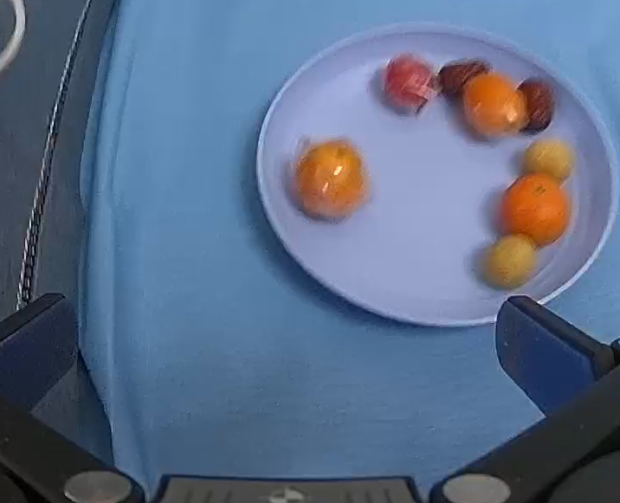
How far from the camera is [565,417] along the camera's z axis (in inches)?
3.12

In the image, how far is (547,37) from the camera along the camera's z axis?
0.419m

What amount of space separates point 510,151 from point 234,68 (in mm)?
186

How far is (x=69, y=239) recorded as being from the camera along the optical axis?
0.324m

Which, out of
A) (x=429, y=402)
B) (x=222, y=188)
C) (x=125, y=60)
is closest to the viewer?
(x=429, y=402)

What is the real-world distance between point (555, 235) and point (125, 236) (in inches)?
9.09

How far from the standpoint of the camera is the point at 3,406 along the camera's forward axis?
79 millimetres

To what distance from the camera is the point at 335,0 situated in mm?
443

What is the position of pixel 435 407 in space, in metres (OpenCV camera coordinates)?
(0.061, 0.077, 0.303)

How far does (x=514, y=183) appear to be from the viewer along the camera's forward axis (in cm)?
33.1

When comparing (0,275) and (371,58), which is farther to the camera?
(371,58)

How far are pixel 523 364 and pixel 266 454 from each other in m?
0.191

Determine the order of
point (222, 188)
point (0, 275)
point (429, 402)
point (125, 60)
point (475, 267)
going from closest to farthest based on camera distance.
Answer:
point (0, 275) → point (429, 402) → point (475, 267) → point (222, 188) → point (125, 60)

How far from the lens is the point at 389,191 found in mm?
359

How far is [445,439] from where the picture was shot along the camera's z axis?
11.64 inches

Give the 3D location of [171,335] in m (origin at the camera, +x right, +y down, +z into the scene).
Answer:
(-0.070, 0.044, 0.319)

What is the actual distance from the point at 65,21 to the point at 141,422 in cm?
24.6

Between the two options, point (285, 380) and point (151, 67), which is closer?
point (285, 380)

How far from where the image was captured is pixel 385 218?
351 millimetres

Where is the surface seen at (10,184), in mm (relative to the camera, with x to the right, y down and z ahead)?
(-144, -28, 286)

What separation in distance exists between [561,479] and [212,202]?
30.7 cm

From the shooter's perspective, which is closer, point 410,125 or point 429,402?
point 429,402

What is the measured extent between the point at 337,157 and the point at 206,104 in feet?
0.371
